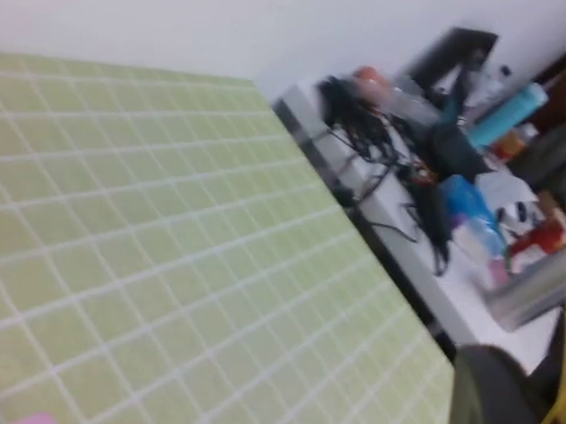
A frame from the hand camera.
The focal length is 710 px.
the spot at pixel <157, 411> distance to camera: 47.7 centimetres
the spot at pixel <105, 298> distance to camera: 50.6 centimetres
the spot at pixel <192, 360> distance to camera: 53.4 centimetres
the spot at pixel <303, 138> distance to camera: 109.5 centimetres
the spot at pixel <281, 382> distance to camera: 60.1 centimetres
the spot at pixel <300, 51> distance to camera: 100.7 centimetres
